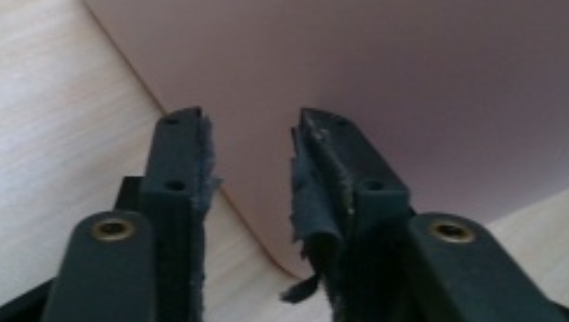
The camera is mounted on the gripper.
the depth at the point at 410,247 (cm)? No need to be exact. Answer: 7 cm
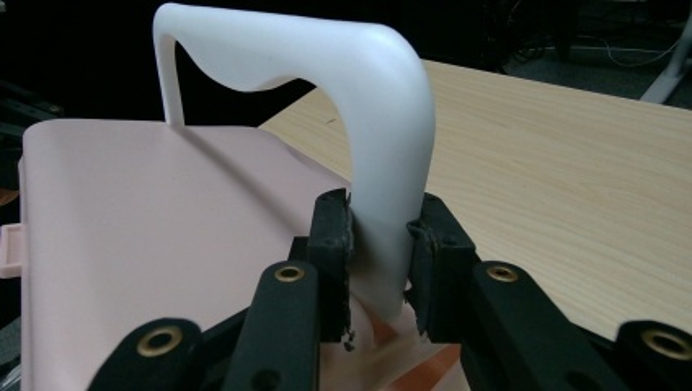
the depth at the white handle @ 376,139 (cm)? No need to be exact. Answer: 8 cm
